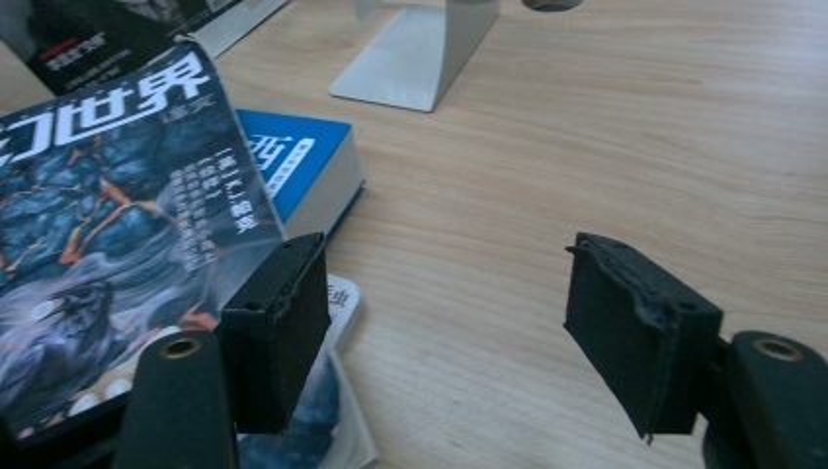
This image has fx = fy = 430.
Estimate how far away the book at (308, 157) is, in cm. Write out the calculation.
Real size ~ 6.1 cm
Edges: (292, 115), (334, 227)
Size in the image = sqrt((334 - 292)**2 + (227 - 115)**2) = 120 px
Depth = focal length * real size / size in the image = 430 * 6.1 / 120 = 21.9 cm
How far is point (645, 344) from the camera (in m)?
0.07
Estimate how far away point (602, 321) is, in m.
0.09
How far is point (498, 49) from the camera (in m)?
0.31
